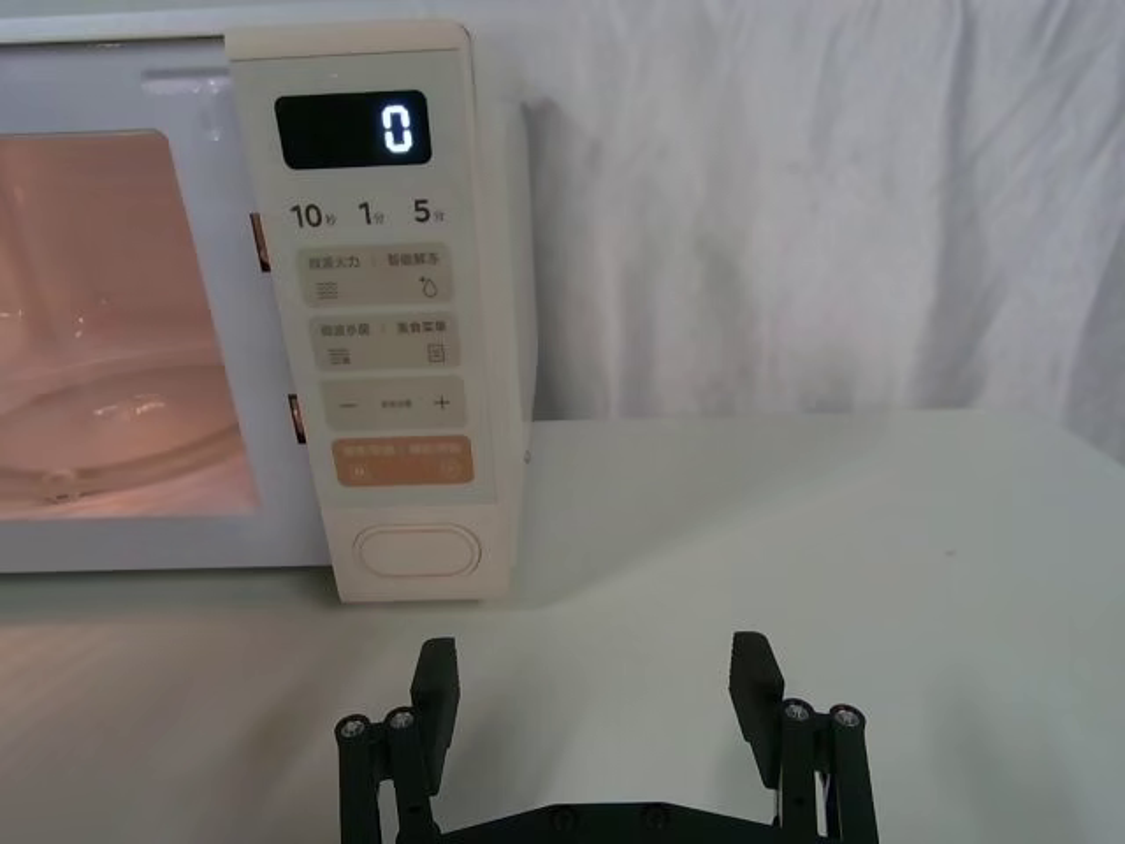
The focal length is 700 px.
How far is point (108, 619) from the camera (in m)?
0.34
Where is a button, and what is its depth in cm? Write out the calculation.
Location: (415, 552)
Edges: (356, 553), (480, 549)
Size in the image = √((480 − 356)² + (553 − 549)²) = 124 px
True size ≈ 5.6 cm
Depth = focal length × true size / size in the image = 700 × 5.6 / 124 = 31.6 cm
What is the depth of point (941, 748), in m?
0.26
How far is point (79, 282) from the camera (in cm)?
49.6
